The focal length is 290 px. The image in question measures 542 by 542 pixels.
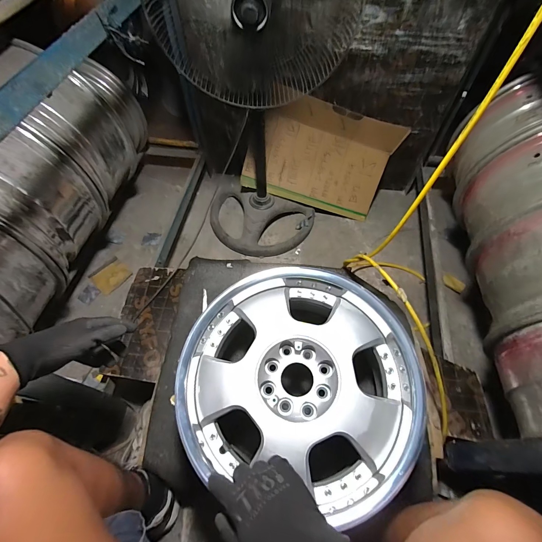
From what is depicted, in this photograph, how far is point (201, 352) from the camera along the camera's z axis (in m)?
0.560

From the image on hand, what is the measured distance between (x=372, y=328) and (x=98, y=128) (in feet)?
3.002

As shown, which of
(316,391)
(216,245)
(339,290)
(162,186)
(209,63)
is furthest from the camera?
(162,186)

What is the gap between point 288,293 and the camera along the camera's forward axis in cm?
61.1

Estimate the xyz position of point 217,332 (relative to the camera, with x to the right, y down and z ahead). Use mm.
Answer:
(-107, 122, 585)

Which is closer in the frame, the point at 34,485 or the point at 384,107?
the point at 34,485

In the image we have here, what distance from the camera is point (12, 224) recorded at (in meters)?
0.622

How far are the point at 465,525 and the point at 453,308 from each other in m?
0.834

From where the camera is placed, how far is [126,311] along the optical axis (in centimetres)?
80.4

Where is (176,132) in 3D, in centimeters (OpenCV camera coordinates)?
(-54.8, -80.3, 170.1)

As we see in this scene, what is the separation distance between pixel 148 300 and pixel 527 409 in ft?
2.832

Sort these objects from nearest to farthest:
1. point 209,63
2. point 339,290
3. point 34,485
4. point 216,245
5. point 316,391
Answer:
point 34,485
point 316,391
point 339,290
point 209,63
point 216,245

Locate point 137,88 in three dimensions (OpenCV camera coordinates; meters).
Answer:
(-0.729, -0.994, 1.607)

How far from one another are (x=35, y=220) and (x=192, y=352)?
19.88 inches

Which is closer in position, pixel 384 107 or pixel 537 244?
pixel 537 244

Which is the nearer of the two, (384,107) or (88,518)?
(88,518)

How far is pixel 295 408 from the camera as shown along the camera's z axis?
1.676 ft

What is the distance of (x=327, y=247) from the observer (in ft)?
3.754

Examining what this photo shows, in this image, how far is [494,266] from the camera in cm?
64.6

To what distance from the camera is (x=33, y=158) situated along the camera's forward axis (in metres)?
0.678

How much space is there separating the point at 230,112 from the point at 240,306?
2.720 feet

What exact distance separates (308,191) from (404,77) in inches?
18.13

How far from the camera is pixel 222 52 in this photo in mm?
883
